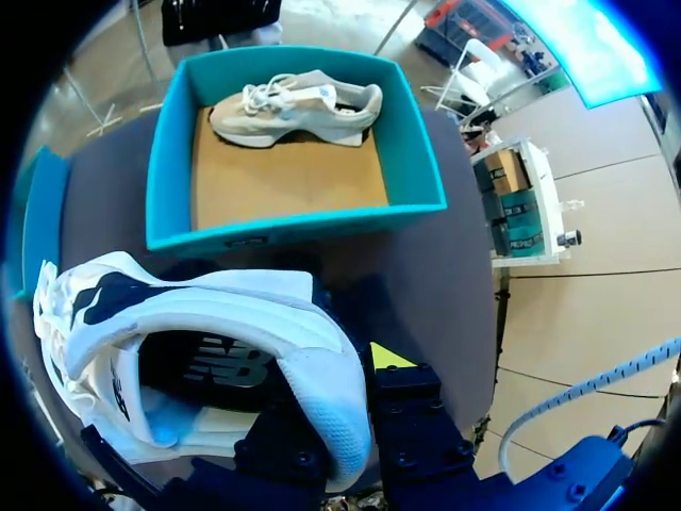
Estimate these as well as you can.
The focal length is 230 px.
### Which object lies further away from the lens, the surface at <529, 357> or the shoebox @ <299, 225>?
surface at <529, 357>

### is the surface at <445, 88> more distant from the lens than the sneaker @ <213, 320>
yes

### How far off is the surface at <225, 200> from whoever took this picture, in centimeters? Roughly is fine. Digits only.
30

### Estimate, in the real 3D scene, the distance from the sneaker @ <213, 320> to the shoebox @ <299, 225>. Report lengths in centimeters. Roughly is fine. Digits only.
17

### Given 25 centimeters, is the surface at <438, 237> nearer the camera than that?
no

